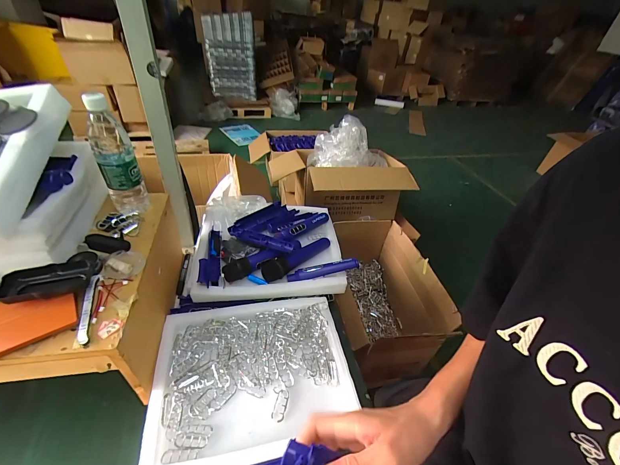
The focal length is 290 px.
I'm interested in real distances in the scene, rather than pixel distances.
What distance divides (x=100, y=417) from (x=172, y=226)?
409 millimetres

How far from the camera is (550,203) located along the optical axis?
0.25 metres

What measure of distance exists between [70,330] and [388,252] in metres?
1.12

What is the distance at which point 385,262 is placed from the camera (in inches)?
52.09

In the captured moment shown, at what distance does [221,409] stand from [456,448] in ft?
1.22

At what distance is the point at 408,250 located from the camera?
1152 mm

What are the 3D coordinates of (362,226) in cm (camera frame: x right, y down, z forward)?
(22.1, -2.7, 120.8)

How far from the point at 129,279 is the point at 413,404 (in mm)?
459

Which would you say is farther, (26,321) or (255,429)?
(255,429)

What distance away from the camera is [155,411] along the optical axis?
1.571 feet

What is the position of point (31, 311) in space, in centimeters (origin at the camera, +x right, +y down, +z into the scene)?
(-39.2, 11.1, 40.5)

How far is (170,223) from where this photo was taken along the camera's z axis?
0.71 metres

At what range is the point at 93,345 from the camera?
393 mm

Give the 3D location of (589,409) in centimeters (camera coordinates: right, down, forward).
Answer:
(20.9, 13.2, 21.7)

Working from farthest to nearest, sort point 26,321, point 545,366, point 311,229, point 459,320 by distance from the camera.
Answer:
point 459,320 → point 311,229 → point 26,321 → point 545,366

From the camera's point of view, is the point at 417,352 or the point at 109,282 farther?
the point at 417,352

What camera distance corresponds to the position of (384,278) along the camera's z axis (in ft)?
4.39

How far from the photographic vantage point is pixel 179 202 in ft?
2.52

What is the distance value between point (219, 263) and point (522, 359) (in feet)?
1.96

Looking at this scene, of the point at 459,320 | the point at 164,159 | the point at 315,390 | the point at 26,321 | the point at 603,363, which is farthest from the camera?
the point at 459,320

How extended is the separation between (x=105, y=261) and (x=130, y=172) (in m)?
0.18

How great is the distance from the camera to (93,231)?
55.1cm

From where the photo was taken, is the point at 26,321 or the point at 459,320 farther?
the point at 459,320
